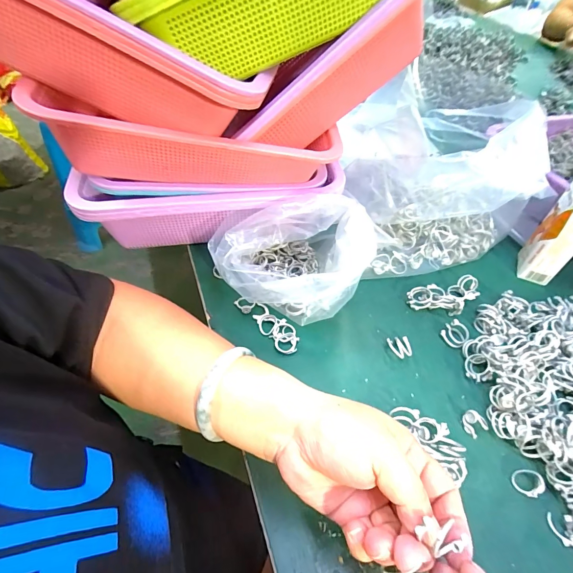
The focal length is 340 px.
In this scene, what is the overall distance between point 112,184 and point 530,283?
1.663 ft

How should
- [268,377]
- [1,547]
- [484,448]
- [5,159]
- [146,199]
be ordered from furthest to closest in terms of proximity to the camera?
[5,159] > [146,199] > [484,448] > [268,377] > [1,547]

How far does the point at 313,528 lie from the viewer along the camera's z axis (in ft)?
0.85

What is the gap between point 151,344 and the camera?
255 millimetres

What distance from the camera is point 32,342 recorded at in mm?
202

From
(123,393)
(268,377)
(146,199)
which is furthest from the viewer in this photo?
(146,199)

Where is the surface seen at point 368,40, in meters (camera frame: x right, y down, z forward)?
(0.072, -0.216, 0.304)

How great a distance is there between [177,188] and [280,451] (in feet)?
0.92

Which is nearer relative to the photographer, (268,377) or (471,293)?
(268,377)

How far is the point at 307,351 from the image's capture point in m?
0.35

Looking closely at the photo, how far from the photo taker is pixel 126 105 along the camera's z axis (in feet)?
1.00

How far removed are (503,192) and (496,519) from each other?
0.31 m

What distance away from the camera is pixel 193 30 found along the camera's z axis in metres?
0.27

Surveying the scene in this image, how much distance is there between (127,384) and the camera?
261 millimetres

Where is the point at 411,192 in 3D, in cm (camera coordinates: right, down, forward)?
(15.7, -11.8, 43.3)

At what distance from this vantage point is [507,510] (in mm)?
274

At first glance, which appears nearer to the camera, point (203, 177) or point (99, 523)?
point (99, 523)

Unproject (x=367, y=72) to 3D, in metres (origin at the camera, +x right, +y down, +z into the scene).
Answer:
(0.078, -0.208, 0.336)

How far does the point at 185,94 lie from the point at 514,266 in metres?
0.44

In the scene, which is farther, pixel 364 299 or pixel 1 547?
pixel 364 299

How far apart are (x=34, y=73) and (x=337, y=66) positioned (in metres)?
0.26

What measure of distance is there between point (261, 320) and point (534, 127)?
36.3cm

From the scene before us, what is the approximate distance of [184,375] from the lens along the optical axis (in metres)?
0.24
